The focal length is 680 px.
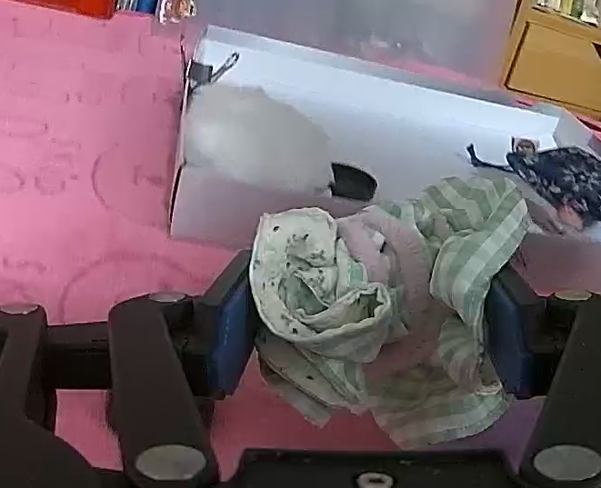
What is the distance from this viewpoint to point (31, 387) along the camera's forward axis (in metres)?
0.08

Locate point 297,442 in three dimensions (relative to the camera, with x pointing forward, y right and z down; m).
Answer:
(0.219, -0.002, 0.066)

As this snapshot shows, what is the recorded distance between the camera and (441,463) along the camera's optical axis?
67mm

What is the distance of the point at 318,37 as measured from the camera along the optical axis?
1.913ft

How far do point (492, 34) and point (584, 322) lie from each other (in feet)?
1.82

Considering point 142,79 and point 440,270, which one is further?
point 142,79

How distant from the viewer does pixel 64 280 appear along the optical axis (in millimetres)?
255

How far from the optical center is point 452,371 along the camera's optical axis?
13.6 cm

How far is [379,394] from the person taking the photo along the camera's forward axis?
0.14m

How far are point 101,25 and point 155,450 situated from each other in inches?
20.41

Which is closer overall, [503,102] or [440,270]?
[440,270]

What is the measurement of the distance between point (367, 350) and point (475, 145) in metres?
0.38

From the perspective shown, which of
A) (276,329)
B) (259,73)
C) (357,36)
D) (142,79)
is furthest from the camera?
(357,36)

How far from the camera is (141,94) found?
16.63 inches

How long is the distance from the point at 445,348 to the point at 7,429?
0.09 metres

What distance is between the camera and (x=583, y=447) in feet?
0.21

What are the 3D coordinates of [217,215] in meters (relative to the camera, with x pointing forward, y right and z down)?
(0.298, -0.036, -0.012)

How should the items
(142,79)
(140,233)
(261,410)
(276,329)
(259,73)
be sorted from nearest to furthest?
1. (276,329)
2. (261,410)
3. (140,233)
4. (142,79)
5. (259,73)

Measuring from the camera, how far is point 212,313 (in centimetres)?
11.1

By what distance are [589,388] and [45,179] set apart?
0.28 metres

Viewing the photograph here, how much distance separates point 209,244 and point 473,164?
0.747ft

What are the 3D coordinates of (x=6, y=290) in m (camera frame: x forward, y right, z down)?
(0.239, -0.110, 0.021)

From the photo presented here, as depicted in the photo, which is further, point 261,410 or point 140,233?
point 140,233
